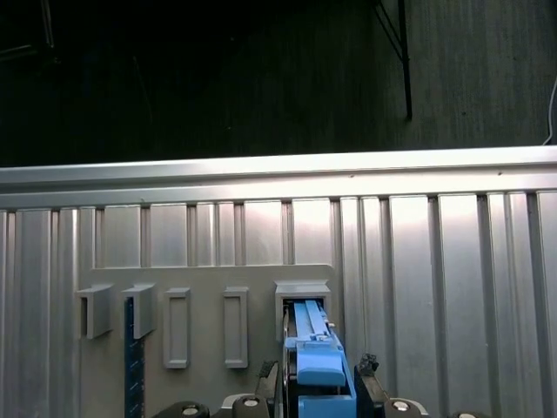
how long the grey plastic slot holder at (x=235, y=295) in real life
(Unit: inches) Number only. 2.4
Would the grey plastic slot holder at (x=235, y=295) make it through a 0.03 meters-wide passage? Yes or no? yes
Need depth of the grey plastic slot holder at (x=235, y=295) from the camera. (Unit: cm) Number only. 26.3
